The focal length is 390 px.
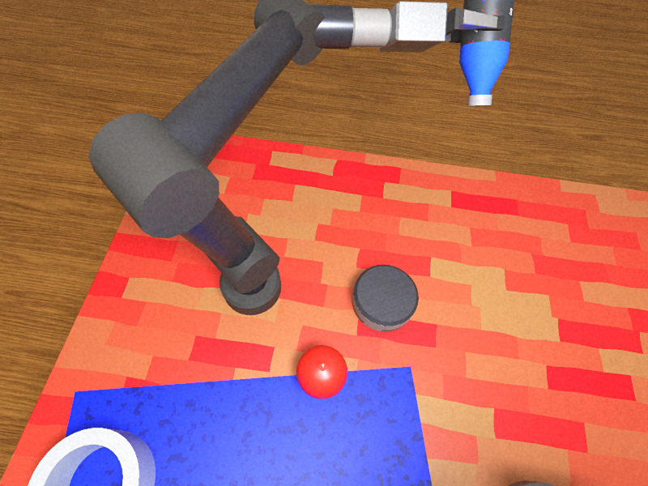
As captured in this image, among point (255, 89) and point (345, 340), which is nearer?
point (255, 89)

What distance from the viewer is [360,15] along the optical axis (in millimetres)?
450

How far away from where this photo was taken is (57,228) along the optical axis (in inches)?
61.81

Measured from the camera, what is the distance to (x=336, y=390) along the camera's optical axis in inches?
17.25

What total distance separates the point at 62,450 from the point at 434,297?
46.4cm

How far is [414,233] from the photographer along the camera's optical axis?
1.925 ft

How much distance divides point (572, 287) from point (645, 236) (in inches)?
6.54

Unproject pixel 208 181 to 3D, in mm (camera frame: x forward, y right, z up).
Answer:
(265, -79, 42)

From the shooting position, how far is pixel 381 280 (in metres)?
0.510

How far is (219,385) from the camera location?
1.555ft

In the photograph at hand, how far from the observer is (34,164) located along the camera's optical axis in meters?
1.720

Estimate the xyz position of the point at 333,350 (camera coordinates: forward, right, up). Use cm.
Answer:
(45.4, 1.1, -12.6)

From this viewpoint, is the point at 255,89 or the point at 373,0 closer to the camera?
the point at 255,89

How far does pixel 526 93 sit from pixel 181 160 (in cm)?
227.1

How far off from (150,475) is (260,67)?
433mm

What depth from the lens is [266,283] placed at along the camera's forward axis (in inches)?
19.78

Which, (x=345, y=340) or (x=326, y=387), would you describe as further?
(x=345, y=340)
